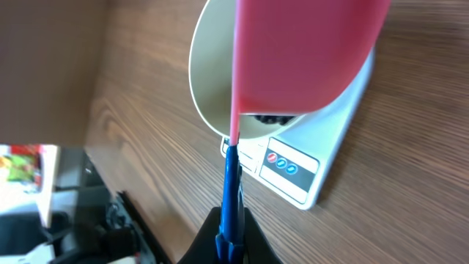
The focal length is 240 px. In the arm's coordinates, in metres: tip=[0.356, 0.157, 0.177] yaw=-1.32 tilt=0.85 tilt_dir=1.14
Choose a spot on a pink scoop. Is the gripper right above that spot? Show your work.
Pink scoop: pixel (305, 39)
Where the gripper would land: (357, 176)
Error right in the image ~ 0.031 m (measured in the arm's xy plane; from this camera angle, the point appears left of the landing spot)
Error up in the image ~ 0.064 m
Image right, in the arm's axes = (cos(yaw), sin(yaw)) = (cos(-1.32), sin(-1.32)) = (0.248, -0.969)
Image up, in the arm's axes = (-sin(yaw), cos(yaw)) = (0.969, 0.248)
Move = error right * image right + error up * image up = 0.031 * (0.248, -0.969) + 0.064 * (0.969, 0.248) = (0.070, -0.014) m
Target = tip + move = (0.356, 0.157) + (0.070, -0.014) = (0.426, 0.143) m
Distance to move = sqrt(0.070**2 + (-0.014)**2) = 0.071 m
Lined up (within 0.02 m)? 0.071 >= 0.02, so no
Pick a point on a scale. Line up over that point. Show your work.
Scale: pixel (287, 160)
Where the gripper would land: (357, 176)
Error right in the image ~ -0.068 m
Error up in the image ~ 0.014 m
Image right, in the arm's axes = (cos(yaw), sin(yaw)) = (cos(-1.32), sin(-1.32)) = (0.248, -0.969)
Image up, in the arm's axes = (-sin(yaw), cos(yaw)) = (0.969, 0.248)
Move = error right * image right + error up * image up = -0.068 * (0.248, -0.969) + 0.014 * (0.969, 0.248) = (-0.003, 0.069) m
Target = tip + move = (0.356, 0.157) + (-0.003, 0.069) = (0.353, 0.226) m
Distance to move = sqrt((-0.003)**2 + 0.069**2) = 0.069 m
Already lined up (within 0.02 m)? 0.069 >= 0.02, so no
